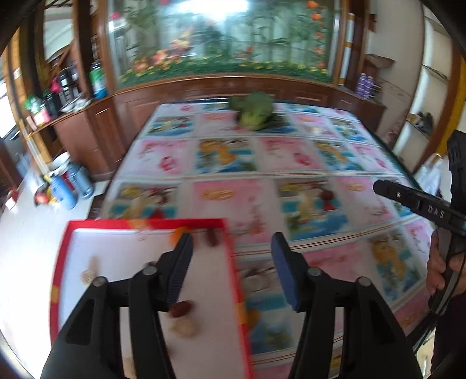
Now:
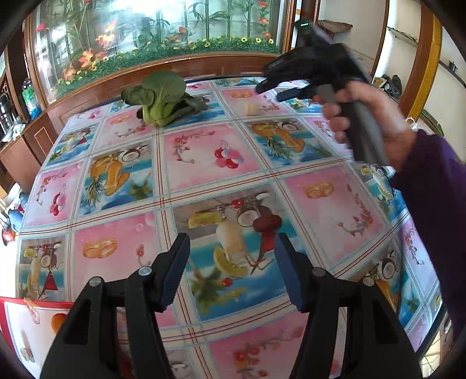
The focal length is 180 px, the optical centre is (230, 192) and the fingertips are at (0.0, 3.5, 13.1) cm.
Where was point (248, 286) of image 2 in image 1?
[316, 225]
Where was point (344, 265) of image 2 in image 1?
[367, 230]
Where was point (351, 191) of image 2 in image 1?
[375, 192]
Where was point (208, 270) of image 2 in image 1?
[295, 214]
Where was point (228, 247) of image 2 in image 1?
[306, 204]
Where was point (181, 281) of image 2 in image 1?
[280, 217]
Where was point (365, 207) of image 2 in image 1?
[384, 203]
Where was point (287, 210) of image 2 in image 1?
[337, 193]
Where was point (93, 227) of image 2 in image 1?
[211, 182]
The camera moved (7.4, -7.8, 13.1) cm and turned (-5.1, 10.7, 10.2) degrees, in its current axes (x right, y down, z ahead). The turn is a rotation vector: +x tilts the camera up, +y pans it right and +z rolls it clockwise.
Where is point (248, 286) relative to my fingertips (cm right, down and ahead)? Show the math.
In image 1: (316, 225)
Lens distortion: significant, but it mostly cancels in the depth
Corrected for the turn = (316, 225) rotated by (5.1, -10.7, -10.2) degrees = (280, 195)
Shift in y = 195 - 286 = -91 px
Pixels from centre = 195 - 192 = 3 px
Depth = (focal length · move down - pixels from centre · move ahead) / shift = (180 · (-7.8) - 3 · 13.1) / (-91) = (-1404 - 39.3) / (-91) = -1443.3 / (-91) = 15.9 cm
Right of the camera ≈ 1.7 cm
Down from the camera ≈ 9.3 cm
From the fingertips = (right, down, depth) - fingertips = (1.7, 9.3, 15.9) - (0.0, 3.5, 13.1) = (1.7, 5.8, 2.8) cm
Between the fingers? no
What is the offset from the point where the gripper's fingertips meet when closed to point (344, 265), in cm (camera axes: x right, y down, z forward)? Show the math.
In image 1: (367, 230)
Lens distortion: too large to triangulate
Depth by eye ≈ 15.9 cm
Right of the camera ≈ 12.8 cm
Down from the camera ≈ 8.2 cm
From the fingertips = (right, down, depth) - fingertips = (12.8, 8.2, 15.9) - (0.0, 3.5, 13.1) = (12.8, 4.7, 2.8) cm
Between the fingers? no
